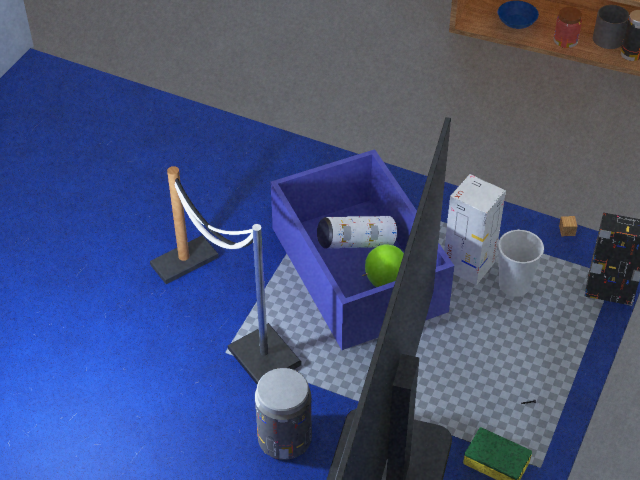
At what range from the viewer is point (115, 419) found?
195.9 cm

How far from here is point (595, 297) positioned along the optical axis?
2117 millimetres

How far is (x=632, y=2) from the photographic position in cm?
339.6

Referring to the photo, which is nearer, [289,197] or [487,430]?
[487,430]

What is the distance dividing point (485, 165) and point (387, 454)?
64.58 inches

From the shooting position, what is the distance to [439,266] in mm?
2012

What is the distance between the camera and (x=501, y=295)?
2126mm

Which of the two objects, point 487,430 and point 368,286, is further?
point 368,286

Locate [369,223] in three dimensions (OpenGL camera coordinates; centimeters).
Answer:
(8.4, 2.8, -210.0)

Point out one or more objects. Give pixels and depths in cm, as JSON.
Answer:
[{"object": "cup", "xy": [518, 261], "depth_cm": 213.5}, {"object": "sponge", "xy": [497, 456], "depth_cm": 187.5}]

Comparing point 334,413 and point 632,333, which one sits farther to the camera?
point 632,333

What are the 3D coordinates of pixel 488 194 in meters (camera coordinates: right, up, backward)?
(0.277, 0.075, -2.034)

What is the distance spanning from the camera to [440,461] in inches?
74.49

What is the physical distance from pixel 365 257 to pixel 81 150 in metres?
0.605

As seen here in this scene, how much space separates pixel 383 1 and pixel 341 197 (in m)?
1.703

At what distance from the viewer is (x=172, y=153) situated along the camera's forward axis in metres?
2.366

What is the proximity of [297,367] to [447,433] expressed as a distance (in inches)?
10.64

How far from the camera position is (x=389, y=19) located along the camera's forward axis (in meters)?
3.740
